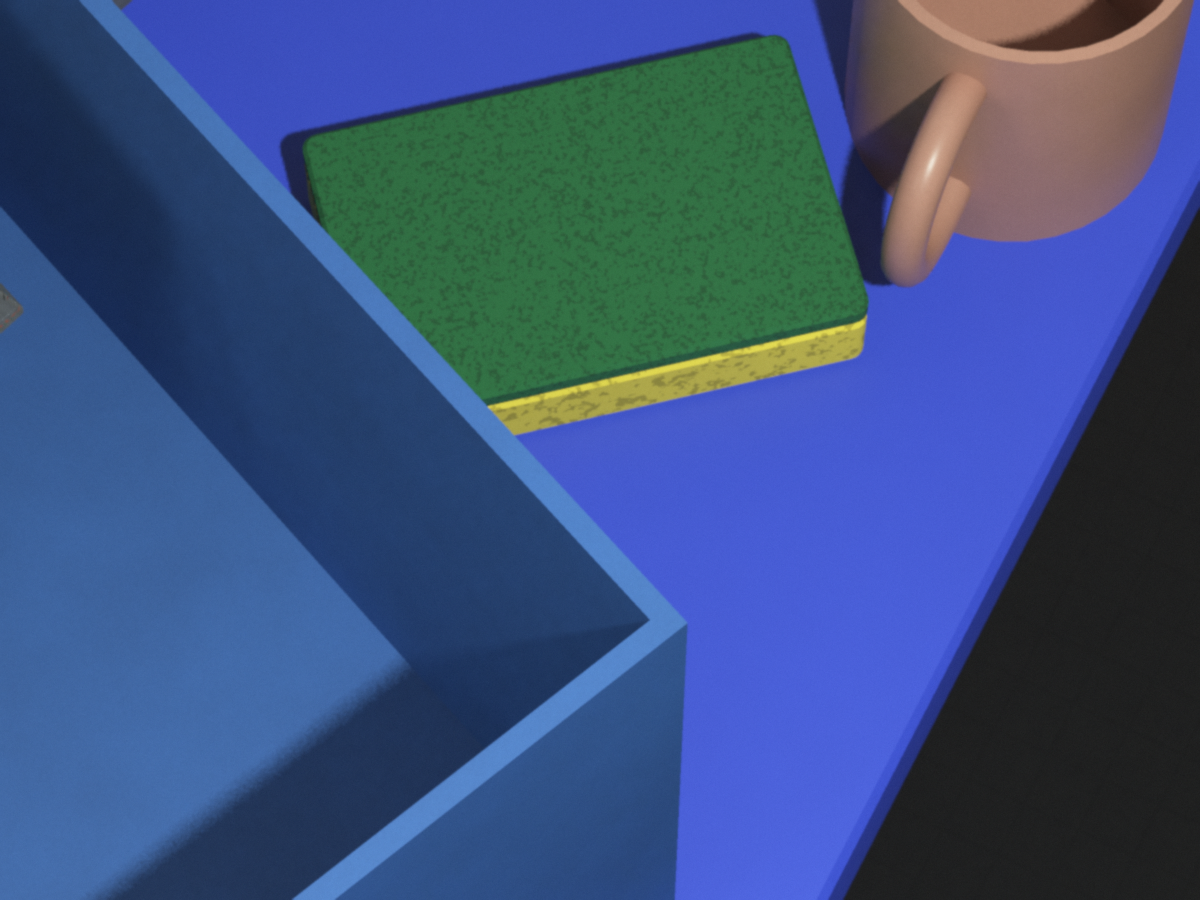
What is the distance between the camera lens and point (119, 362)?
3.306ft

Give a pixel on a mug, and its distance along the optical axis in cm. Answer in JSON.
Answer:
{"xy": [1006, 114], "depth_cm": 97.2}

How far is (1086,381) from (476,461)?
0.226m

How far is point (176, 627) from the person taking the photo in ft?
3.215

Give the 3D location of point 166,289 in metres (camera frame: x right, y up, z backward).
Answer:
(-0.092, 0.034, -0.943)

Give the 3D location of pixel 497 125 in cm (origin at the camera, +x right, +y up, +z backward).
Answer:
(-2.3, 7.4, -100.9)

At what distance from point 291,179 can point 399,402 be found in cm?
19.5

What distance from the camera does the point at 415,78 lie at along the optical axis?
1043mm

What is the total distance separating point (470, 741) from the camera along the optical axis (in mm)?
969

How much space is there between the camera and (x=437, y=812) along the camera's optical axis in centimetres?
78.4

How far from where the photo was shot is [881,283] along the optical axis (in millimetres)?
1020

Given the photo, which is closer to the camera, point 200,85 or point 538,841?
point 538,841

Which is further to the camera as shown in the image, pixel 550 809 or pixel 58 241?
pixel 58 241

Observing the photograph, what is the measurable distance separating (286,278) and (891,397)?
0.197 meters

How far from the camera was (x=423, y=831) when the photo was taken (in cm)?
78.3

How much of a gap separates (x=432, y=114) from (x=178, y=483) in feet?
0.335

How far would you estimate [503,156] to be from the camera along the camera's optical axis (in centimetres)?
100.5
